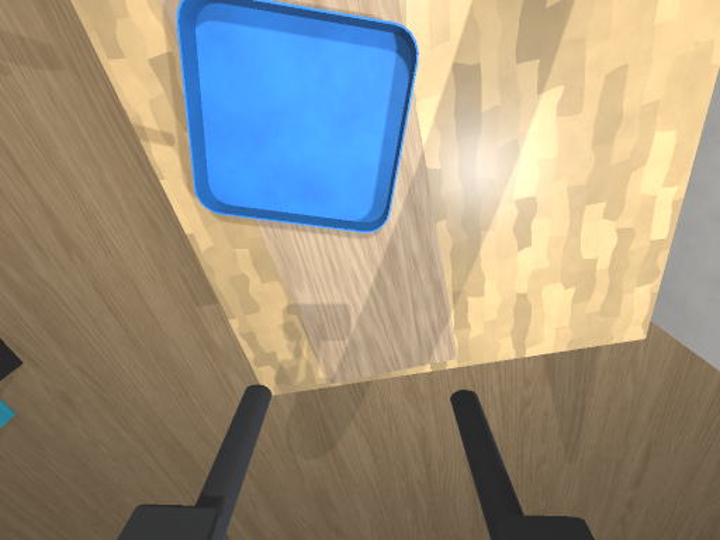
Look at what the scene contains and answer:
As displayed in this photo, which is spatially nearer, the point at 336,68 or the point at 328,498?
the point at 336,68

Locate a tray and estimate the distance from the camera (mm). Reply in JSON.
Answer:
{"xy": [296, 110], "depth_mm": 353}

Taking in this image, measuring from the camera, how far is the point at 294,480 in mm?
1742

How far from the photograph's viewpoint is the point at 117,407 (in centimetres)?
146.4

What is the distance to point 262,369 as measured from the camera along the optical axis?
0.539m

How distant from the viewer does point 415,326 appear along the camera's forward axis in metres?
0.497

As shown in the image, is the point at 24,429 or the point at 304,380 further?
the point at 24,429

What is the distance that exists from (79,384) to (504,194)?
6.079ft

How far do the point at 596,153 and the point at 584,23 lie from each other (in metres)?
0.139

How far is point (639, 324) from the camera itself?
0.498 meters

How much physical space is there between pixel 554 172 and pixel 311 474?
1893 mm

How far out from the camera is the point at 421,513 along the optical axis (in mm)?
1911

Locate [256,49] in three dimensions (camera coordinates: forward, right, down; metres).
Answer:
(0.327, -0.108, -0.230)

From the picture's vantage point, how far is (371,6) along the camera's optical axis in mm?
313

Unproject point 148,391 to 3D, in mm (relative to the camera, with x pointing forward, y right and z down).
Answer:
(1417, -961, 552)

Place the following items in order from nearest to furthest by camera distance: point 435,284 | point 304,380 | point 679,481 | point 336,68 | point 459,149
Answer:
point 336,68 < point 459,149 < point 435,284 < point 304,380 < point 679,481

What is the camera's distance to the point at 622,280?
18.14 inches

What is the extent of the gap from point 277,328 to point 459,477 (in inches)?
69.49
